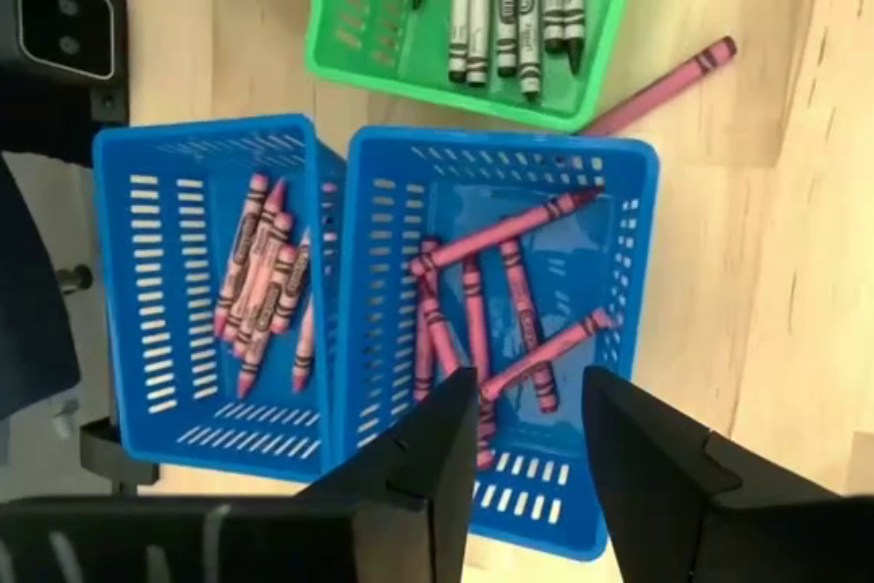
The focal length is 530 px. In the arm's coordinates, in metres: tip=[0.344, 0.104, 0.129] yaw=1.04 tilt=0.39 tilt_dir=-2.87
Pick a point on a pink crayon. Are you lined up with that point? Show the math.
Pink crayon: at (562, 204)
Spot straight below the gripper: (589, 315)
Error right in the picture ≈ -0.011 m
Error up in the picture ≈ 0.047 m
Picture right, in the arm's axes = (cos(yaw), sin(yaw)) = (cos(1.04), sin(1.04)) = (0.506, 0.862)
Picture up, in the arm's axes = (-sin(yaw), cos(yaw)) = (-0.862, 0.506)
Move = error right × picture right + error up × picture up = -0.011 × (0.506, 0.862) + 0.047 × (-0.862, 0.506) = (-0.046, 0.014) m
New position = tip + move = (0.344, 0.104) + (-0.046, 0.014) = (0.298, 0.118) m
Length of the move = √((-0.046)² + 0.014²) = 0.048 m
Lined up (within 0.02 m)? 0.048 ≥ 0.02, so no
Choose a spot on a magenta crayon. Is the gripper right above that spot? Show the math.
Magenta crayon: at (712, 57)
Spot straight below the gripper: (589, 315)
Error right in the picture ≈ 0.045 m
Error up in the picture ≈ 0.104 m
Picture right, in the arm's axes = (cos(yaw), sin(yaw)) = (cos(1.04), sin(1.04)) = (0.506, 0.862)
Picture up, in the arm's axes = (-sin(yaw), cos(yaw)) = (-0.862, 0.506)
Move = error right × picture right + error up × picture up = 0.045 × (0.506, 0.862) + 0.104 × (-0.862, 0.506) = (-0.067, 0.091) m
New position = tip + move = (0.344, 0.104) + (-0.067, 0.091) = (0.277, 0.195) m
Length of the move = √((-0.067)² + 0.091²) = 0.113 m
Lined up (within 0.02 m)? 0.113 ≥ 0.02, so no
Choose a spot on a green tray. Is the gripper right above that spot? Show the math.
Green tray: at (376, 41)
Spot straight below the gripper: (589, 315)
Error right in the picture ≈ -0.093 m
Error up in the picture ≈ 0.118 m
Picture right, in the arm's axes = (cos(yaw), sin(yaw)) = (cos(1.04), sin(1.04)) = (0.506, 0.862)
Picture up, in the arm's axes = (-sin(yaw), cos(yaw)) = (-0.862, 0.506)
Move = error right × picture right + error up × picture up = -0.093 × (0.506, 0.862) + 0.118 × (-0.862, 0.506) = (-0.149, -0.020) m
New position = tip + move = (0.344, 0.104) + (-0.149, -0.020) = (0.195, 0.084) m
Length of the move = √((-0.149)² + (-0.020)²) = 0.150 m
Lined up (within 0.02 m)? 0.150 ≥ 0.02, so no
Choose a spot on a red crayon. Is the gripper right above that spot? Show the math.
Red crayon: at (259, 183)
Spot straight below the gripper: (589, 315)
Error right in the picture ≈ -0.164 m
Error up in the picture ≈ 0.059 m
Picture right, in the arm's axes = (cos(yaw), sin(yaw)) = (cos(1.04), sin(1.04)) = (0.506, 0.862)
Picture up, in the arm's axes = (-sin(yaw), cos(yaw)) = (-0.862, 0.506)
Move = error right × picture right + error up × picture up = -0.164 × (0.506, 0.862) + 0.059 × (-0.862, 0.506) = (-0.134, -0.112) m
New position = tip + move = (0.344, 0.104) + (-0.134, -0.112) = (0.210, -0.008) m
Length of the move = √((-0.134)² + (-0.112)²) = 0.175 m
Lined up (within 0.02 m)? 0.175 ≥ 0.02, so no
